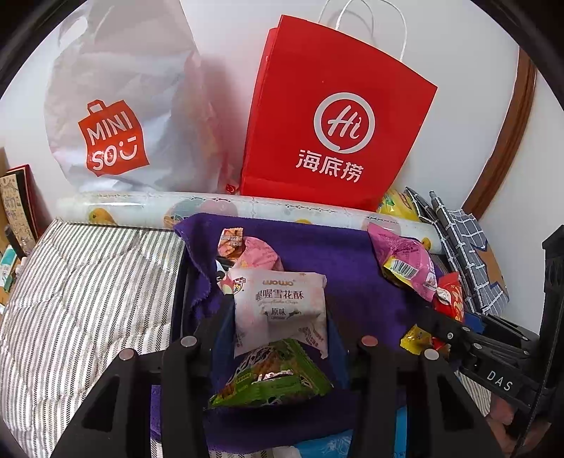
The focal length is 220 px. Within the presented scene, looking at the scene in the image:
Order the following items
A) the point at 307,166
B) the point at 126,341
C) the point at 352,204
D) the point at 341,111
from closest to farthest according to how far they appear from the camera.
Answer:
1. the point at 126,341
2. the point at 341,111
3. the point at 307,166
4. the point at 352,204

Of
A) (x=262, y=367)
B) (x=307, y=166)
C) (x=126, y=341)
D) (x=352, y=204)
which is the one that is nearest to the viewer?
(x=262, y=367)

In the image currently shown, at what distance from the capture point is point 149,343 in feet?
0.46

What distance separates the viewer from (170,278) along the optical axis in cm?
19.4

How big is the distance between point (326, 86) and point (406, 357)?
0.873 feet

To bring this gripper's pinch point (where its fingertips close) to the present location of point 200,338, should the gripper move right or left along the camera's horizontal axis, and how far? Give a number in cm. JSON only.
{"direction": "left", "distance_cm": 3.1}

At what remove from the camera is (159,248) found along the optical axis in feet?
0.71

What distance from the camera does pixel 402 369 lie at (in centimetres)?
6.3

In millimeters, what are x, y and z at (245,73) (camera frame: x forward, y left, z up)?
(252, 51, 264)

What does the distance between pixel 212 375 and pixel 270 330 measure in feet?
0.14

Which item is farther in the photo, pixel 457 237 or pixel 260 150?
pixel 457 237

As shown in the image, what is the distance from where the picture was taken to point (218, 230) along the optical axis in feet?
0.72

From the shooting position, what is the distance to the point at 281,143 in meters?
0.25

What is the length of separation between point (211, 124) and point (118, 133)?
0.12m

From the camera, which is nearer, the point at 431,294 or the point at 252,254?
the point at 252,254

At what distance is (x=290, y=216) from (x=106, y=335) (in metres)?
0.23

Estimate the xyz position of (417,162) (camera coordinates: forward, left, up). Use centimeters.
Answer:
(39.9, -32.1, 19.1)

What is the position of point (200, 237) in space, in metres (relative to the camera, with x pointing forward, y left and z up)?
(0.200, 0.075, 0.008)

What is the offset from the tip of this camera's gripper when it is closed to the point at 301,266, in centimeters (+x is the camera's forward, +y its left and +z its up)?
(11.0, -2.6, 1.1)

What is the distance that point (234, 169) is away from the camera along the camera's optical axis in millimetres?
350

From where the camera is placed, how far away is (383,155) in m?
0.27

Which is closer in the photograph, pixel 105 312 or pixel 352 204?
pixel 105 312

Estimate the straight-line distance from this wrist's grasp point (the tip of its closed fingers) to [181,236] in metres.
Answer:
0.11

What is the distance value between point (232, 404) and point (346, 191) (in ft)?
0.97

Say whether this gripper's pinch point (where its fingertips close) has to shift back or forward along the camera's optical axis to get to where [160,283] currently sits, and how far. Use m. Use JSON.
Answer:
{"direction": "forward", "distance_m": 0.056}

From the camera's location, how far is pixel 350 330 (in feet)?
0.27

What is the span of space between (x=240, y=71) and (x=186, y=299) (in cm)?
32.2
